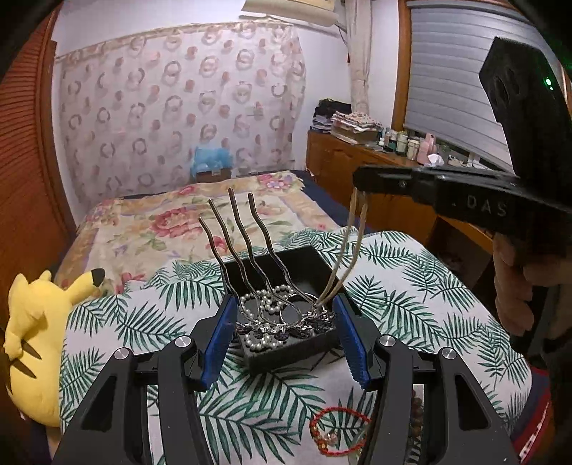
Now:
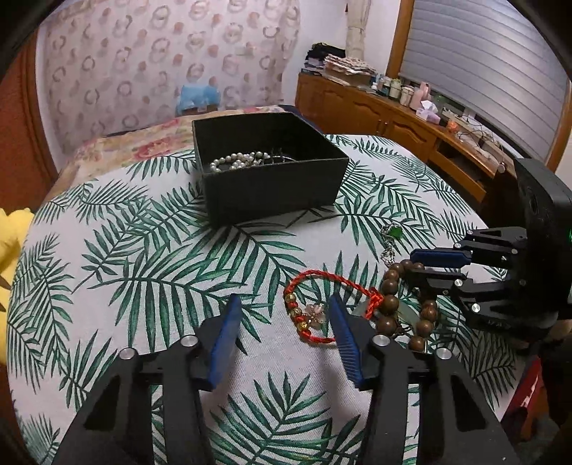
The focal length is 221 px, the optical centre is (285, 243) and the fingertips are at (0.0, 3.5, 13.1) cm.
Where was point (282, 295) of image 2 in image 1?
[308, 425]
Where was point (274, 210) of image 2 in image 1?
[300, 358]
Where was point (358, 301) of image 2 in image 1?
[362, 424]
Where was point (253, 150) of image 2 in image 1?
[276, 283]
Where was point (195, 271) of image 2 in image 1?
[242, 410]
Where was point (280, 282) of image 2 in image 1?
[307, 416]
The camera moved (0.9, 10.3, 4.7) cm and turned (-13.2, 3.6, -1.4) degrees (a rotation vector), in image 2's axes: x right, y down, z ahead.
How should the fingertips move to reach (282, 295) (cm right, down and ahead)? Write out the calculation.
Same point in image 1: (308, 425)
Lens distortion: too large to triangulate
Depth ≈ 15.4 cm
Right of the camera = (x - centre x) * depth / focal length = (282 - 285) * 15.4 / 221 = -0.2 cm
Down from the camera = (y - centre y) * depth / focal length = (295 - 243) * 15.4 / 221 = 3.6 cm
Offset = (right, down, depth) - fingertips = (-0.2, 3.6, 15.4) - (0.0, 3.5, 13.1) = (-0.2, 0.1, 2.3) cm
Would closing now pinch that exact spot? no
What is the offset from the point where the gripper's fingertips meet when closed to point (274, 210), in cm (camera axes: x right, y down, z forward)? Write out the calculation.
Same point in image 1: (300, 358)
Lens distortion: too large to triangulate
Depth ≈ 19.6 cm
Right of the camera = (x - centre x) * depth / focal length = (274 - 285) * 19.6 / 221 = -1.0 cm
Down from the camera = (y - centre y) * depth / focal length = (210 - 243) * 19.6 / 221 = -2.9 cm
Offset = (right, down, depth) - fingertips = (-1.0, -2.9, 19.6) - (0.0, 3.5, 13.1) = (-1.0, -6.4, 6.5) cm
Would closing now pinch that exact spot? no
